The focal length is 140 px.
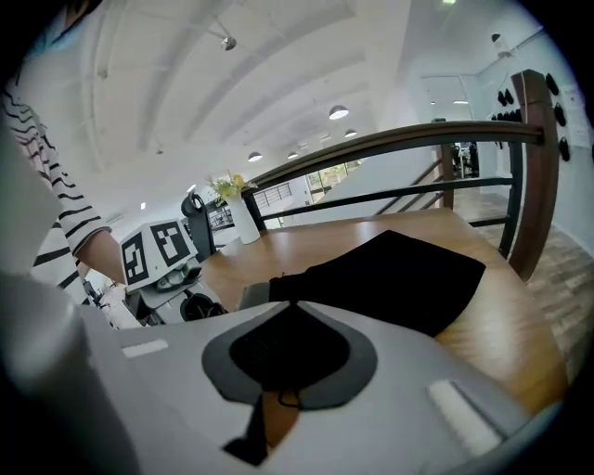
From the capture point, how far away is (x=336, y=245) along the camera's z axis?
39.5 cm

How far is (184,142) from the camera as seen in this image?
3.48m

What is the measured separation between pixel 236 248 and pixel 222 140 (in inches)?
218.73

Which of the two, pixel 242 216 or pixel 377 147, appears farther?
pixel 242 216

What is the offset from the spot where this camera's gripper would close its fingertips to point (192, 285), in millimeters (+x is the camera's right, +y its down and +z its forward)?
(-141, 23, 66)

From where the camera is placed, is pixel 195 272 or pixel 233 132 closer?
pixel 195 272

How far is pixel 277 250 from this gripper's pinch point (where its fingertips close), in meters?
0.40

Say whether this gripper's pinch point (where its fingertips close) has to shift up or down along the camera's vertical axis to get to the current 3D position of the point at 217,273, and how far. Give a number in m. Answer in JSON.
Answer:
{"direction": "down", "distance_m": 0.101}

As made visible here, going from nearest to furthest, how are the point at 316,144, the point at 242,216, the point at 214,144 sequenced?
the point at 242,216, the point at 214,144, the point at 316,144

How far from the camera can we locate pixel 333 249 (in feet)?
1.26

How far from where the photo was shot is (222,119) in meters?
3.29

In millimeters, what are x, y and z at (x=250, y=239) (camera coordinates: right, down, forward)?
(-217, 33, 675)

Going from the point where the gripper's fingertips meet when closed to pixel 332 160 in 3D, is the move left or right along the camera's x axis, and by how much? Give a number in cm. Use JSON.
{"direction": "right", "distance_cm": 16.3}

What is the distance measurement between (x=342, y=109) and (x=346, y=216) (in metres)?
2.95

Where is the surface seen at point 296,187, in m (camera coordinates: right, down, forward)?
(0.108, -2.151, 6.498)

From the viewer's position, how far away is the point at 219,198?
645 millimetres

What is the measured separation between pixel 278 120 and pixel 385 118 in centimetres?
343.0

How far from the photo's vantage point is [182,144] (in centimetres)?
351.1

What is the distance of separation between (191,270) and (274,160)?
702.6cm

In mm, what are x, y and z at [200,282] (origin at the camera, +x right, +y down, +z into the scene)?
(-146, 77, 188)

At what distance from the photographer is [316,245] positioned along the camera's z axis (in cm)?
43.8

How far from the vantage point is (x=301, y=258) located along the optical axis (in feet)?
1.31

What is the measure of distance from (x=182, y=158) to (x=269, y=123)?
10.650 feet

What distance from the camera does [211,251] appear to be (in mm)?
874

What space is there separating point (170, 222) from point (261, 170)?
258.93 inches

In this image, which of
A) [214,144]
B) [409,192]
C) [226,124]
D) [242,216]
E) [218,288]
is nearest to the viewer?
[218,288]

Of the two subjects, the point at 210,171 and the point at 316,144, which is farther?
the point at 316,144
